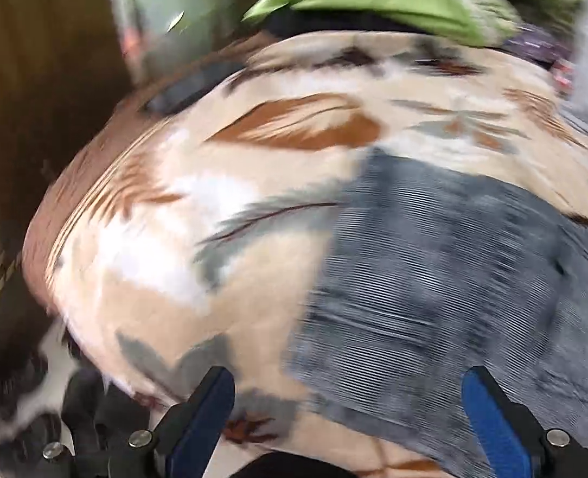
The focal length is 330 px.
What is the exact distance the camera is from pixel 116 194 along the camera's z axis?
276 millimetres

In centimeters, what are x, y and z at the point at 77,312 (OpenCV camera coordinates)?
(-19.2, 5.5, 24.1)

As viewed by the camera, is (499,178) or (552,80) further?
(552,80)

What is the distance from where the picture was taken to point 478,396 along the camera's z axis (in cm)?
8.3

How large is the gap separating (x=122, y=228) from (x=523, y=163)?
391 mm

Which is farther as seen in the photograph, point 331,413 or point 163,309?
point 163,309

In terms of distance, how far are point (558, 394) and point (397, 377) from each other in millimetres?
104

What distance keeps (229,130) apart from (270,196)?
0.105m

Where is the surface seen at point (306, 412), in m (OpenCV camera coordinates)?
(0.005, 0.100, 0.175)

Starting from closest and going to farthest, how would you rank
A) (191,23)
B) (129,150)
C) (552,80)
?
(129,150) → (552,80) → (191,23)

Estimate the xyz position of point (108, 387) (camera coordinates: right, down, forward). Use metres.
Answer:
(-0.379, 0.271, 0.536)

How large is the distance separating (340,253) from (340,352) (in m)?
0.056

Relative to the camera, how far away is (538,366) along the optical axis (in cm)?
14.0

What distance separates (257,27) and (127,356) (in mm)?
562

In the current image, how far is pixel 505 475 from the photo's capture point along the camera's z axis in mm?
56

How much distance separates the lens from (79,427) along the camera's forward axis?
0.495 m

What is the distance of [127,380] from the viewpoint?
0.721 feet

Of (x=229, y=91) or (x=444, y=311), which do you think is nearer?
(x=444, y=311)

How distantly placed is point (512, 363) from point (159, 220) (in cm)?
26.2

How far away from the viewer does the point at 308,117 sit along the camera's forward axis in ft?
1.035

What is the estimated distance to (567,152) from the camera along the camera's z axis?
32.5 centimetres

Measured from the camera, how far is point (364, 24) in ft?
1.394

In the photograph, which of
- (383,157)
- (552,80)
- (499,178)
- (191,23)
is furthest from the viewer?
(191,23)
